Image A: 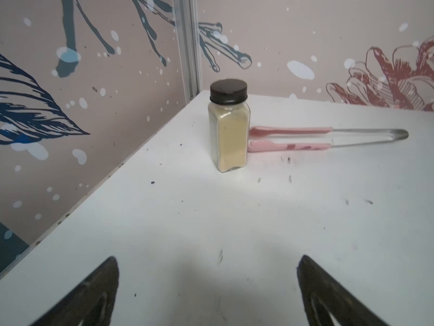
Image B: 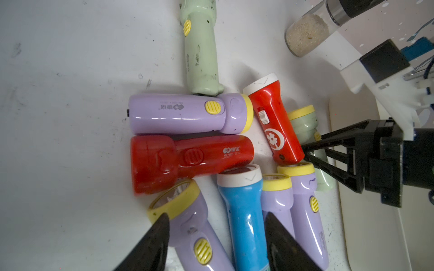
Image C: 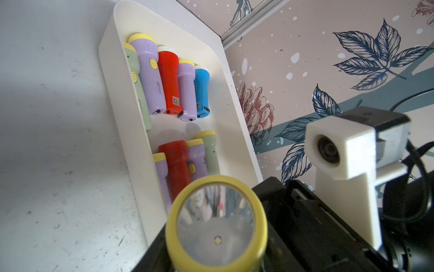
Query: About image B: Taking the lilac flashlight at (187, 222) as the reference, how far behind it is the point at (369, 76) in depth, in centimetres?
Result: by 4.3 cm
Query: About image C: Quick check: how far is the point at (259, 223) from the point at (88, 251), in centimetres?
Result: roughly 20.0 cm
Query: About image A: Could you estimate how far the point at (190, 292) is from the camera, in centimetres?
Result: About 15.5 cm.
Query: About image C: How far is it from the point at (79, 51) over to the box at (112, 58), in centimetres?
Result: Around 6.2 cm, point to point.
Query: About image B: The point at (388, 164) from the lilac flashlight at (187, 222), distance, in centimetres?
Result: 18.9 cm or so.
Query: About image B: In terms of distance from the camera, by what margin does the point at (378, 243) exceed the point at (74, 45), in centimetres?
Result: 7.9 cm farther.
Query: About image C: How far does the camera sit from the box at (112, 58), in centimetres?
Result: That's 19.3 cm.
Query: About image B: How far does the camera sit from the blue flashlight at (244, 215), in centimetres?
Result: That's 14.8 cm.
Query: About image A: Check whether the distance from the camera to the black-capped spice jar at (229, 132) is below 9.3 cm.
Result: No
